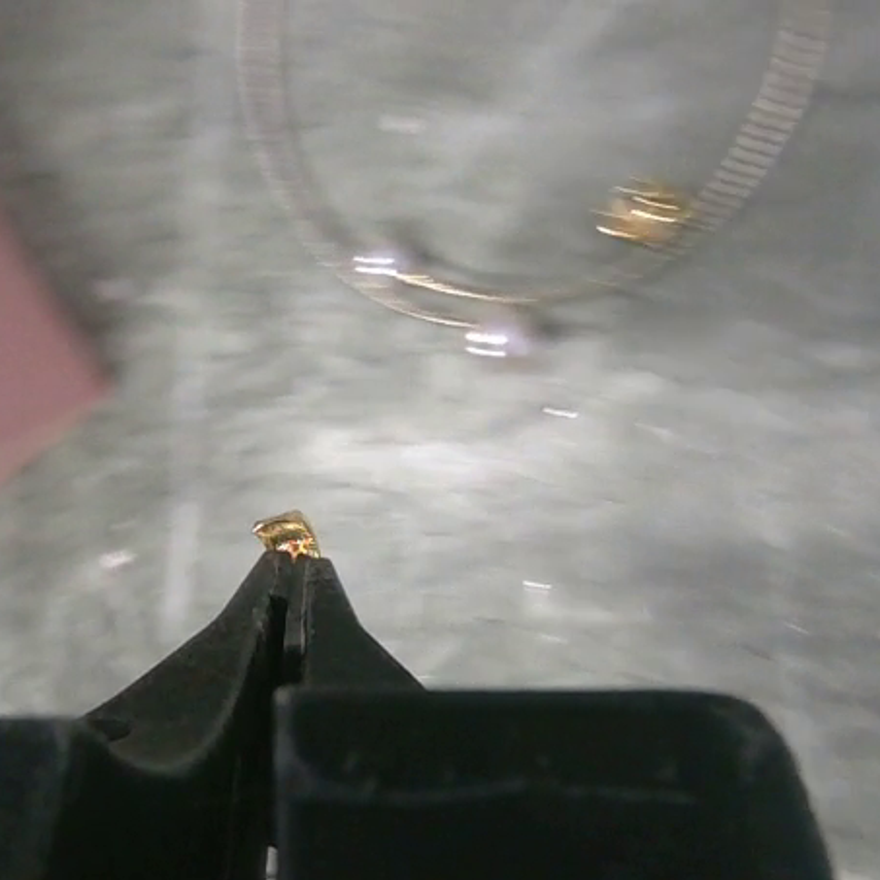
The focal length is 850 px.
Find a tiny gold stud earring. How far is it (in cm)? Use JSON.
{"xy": [645, 214], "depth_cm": 16.7}
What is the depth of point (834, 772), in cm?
19.7
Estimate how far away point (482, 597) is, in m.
0.223
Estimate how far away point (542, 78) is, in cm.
16.5
